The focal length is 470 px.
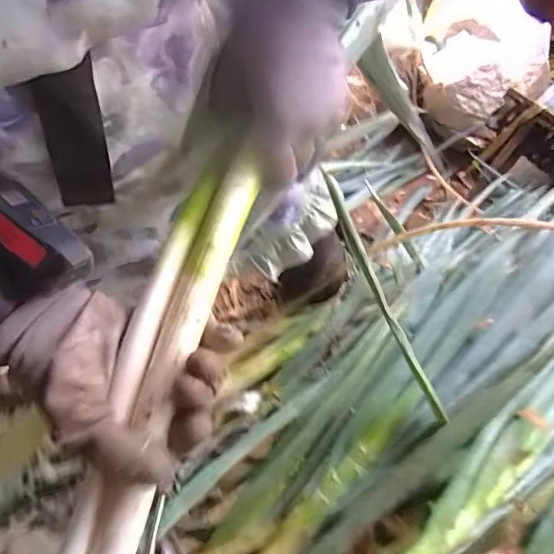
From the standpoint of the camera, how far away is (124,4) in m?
0.213

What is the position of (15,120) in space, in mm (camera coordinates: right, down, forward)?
(-141, -85, 264)

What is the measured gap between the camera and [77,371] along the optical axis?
0.283 meters

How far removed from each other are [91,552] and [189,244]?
0.192 metres

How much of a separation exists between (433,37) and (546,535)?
123.6cm

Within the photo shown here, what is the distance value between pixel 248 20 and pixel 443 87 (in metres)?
1.078

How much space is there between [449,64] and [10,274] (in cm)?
126.6

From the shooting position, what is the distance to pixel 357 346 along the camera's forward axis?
0.669 metres

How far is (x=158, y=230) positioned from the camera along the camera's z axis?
433 millimetres

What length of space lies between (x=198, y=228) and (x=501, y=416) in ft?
1.355

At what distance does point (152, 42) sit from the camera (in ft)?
0.912

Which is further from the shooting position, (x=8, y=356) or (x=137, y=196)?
(x=137, y=196)

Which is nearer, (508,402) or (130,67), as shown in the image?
(130,67)

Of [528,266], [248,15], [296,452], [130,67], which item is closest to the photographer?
[130,67]

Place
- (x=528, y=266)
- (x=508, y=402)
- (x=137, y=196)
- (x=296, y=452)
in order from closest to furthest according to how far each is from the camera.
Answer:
(x=137, y=196) < (x=508, y=402) < (x=296, y=452) < (x=528, y=266)

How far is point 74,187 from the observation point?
31.2 centimetres

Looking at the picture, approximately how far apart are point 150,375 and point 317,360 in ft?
1.521

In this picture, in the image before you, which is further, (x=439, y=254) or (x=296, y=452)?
(x=439, y=254)

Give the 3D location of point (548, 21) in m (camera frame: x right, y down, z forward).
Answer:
(0.724, -0.680, 1.148)

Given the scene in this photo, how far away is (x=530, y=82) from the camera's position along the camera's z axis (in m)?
1.170

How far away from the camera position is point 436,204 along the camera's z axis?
122.7 cm

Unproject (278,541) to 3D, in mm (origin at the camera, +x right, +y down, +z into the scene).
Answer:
(4, 314, 572)

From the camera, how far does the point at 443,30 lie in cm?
125.2
